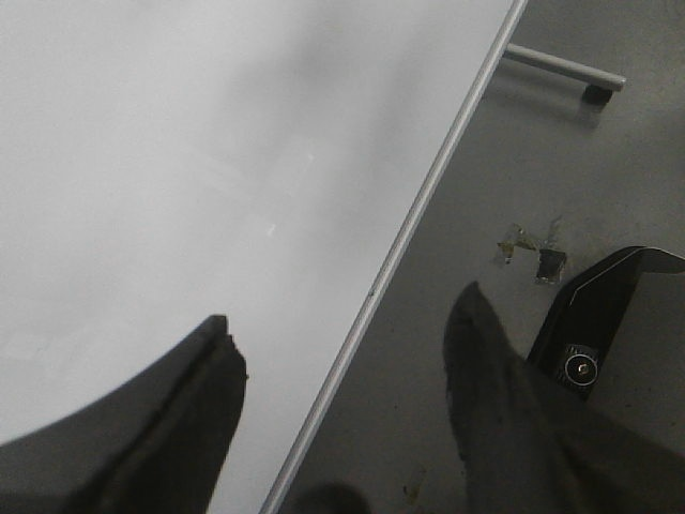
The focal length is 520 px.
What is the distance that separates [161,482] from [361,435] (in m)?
1.11

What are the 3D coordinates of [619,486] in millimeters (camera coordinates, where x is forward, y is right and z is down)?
(63, 33, 30)

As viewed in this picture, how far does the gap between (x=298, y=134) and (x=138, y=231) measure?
0.13 m

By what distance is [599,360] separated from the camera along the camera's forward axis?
868mm

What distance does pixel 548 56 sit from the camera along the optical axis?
116.1 centimetres

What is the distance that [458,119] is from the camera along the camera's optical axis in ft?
1.58

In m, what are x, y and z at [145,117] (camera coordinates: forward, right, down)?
(0.315, -0.118, -0.069)

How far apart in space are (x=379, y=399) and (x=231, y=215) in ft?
2.81

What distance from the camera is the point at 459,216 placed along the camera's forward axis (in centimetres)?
118.5

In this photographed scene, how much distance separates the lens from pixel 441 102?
46.8 cm

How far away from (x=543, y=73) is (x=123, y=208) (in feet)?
3.78

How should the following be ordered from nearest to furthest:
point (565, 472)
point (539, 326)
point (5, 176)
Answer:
point (565, 472)
point (5, 176)
point (539, 326)

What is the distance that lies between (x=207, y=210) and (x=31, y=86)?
0.12 m

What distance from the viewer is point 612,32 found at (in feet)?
4.00

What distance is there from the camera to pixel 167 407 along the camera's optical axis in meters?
0.08

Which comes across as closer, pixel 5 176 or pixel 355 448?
pixel 5 176

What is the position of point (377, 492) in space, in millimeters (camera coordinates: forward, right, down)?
(1079, 69, 528)

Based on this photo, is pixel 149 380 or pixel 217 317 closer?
pixel 149 380

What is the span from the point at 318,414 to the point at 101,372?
0.19 m

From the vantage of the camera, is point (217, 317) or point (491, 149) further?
point (491, 149)

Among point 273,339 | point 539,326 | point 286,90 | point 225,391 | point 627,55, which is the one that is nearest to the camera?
point 225,391

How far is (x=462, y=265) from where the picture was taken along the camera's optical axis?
115.6 centimetres

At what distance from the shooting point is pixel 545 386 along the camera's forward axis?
0.09 metres
